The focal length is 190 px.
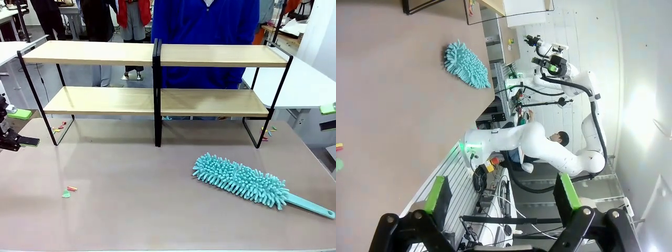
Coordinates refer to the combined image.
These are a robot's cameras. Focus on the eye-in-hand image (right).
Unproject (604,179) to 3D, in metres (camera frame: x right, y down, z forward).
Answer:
(2.076, 1.047, 3.487)

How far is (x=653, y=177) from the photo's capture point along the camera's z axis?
2.17m

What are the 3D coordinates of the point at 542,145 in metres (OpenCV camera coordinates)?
(0.174, 0.073, 0.841)

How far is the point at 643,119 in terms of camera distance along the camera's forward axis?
2450 mm

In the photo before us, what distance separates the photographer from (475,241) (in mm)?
753

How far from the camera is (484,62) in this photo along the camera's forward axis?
89.4 centimetres

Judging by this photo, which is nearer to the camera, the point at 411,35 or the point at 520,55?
the point at 411,35

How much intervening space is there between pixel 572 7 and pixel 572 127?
2194 millimetres

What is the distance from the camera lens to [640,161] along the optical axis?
258.4 cm

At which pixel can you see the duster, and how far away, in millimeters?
(466, 65), 616 millimeters

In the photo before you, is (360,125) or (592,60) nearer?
(360,125)

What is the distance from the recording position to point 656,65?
6.329 feet

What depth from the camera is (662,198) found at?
188.7cm

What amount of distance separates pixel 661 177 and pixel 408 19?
310.0 centimetres

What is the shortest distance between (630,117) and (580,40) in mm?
1613

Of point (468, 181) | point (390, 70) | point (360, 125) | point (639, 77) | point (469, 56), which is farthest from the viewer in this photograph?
point (639, 77)

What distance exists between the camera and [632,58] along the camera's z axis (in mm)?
2499

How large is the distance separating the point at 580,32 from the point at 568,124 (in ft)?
5.60
